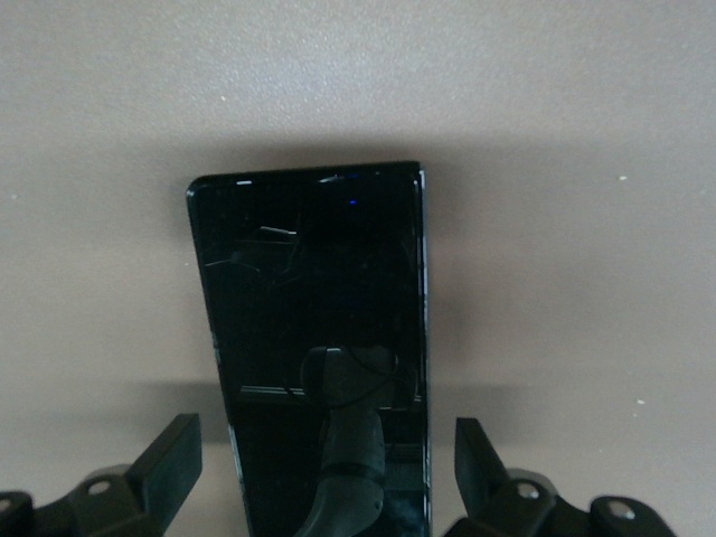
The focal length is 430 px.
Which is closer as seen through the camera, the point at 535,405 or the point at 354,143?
the point at 354,143

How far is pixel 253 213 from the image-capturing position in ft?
0.396

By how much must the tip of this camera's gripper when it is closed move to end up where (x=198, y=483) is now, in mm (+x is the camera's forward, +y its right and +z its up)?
(8, -54, -26)

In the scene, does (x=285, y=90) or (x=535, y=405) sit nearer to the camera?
(x=285, y=90)

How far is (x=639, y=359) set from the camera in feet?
0.508

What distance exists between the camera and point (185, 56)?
0.405 feet

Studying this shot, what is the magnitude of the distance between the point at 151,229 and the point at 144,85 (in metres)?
0.044

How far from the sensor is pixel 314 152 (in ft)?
0.433

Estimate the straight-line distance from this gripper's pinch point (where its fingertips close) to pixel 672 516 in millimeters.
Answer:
147

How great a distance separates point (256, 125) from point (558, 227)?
0.100 m

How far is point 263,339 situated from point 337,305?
0.085 ft

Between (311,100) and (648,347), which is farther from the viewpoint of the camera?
(648,347)

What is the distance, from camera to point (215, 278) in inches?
5.03

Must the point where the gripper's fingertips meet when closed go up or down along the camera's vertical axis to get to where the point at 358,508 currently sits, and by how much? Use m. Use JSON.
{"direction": "down", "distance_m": 0.022}

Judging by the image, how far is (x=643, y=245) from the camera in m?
0.141

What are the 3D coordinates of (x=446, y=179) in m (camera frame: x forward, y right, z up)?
(0.135, 0.027, 0.028)

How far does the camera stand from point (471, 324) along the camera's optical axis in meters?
0.150

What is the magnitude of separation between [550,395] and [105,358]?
16.3cm

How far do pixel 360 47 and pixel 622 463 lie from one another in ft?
0.591

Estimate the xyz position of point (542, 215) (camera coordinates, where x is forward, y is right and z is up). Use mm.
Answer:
(138, 58, 18)

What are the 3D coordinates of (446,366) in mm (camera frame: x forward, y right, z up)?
(156, 31, -35)

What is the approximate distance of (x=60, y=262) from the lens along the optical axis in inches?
5.62

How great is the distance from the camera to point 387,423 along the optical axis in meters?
0.140

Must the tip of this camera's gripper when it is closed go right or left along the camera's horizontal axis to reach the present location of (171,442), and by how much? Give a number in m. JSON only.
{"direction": "left", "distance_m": 0.046}

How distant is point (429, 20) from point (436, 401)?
0.125 metres
